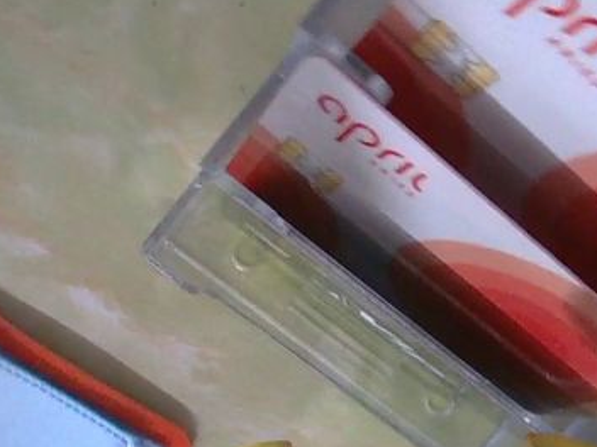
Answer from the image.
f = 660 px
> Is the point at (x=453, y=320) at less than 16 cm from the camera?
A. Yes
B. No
A. Yes
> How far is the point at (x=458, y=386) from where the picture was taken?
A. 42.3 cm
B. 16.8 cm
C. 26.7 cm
B. 16.8 cm
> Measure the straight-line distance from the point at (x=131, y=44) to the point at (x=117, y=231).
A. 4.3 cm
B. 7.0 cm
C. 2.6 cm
A. 4.3 cm
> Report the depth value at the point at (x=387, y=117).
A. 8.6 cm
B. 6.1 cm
A. 8.6 cm
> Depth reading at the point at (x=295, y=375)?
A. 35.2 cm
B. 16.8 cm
B. 16.8 cm
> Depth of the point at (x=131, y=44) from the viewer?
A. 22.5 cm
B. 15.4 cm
B. 15.4 cm
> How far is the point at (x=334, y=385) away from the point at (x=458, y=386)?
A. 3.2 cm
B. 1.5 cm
A. 3.2 cm
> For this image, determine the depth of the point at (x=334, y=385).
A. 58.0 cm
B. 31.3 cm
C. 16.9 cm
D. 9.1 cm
C. 16.9 cm
